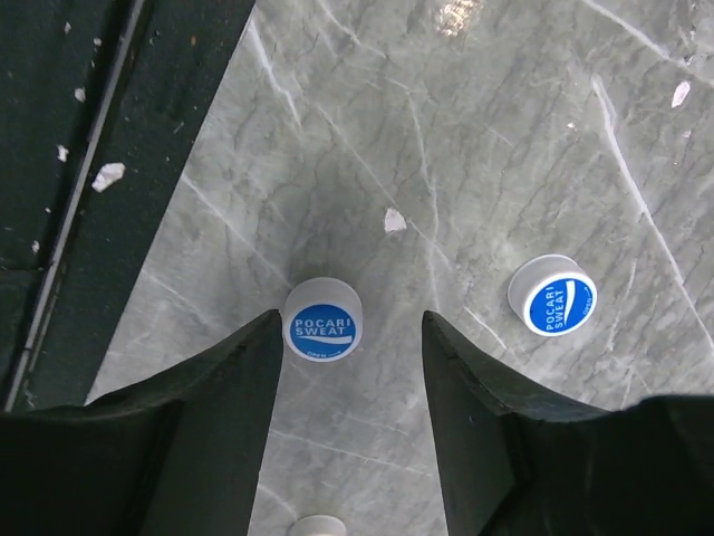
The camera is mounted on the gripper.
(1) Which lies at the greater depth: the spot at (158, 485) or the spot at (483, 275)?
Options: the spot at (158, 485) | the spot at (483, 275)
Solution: the spot at (483, 275)
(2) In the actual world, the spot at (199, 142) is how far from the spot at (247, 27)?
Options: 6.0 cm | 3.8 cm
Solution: 3.8 cm
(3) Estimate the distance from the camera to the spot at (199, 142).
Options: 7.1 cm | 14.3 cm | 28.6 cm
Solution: 14.3 cm
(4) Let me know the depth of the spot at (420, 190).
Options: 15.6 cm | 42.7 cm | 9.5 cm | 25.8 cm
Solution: 15.6 cm
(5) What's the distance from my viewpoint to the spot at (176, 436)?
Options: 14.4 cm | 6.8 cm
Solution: 6.8 cm
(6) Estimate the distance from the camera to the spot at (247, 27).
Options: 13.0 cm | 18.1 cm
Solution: 13.0 cm
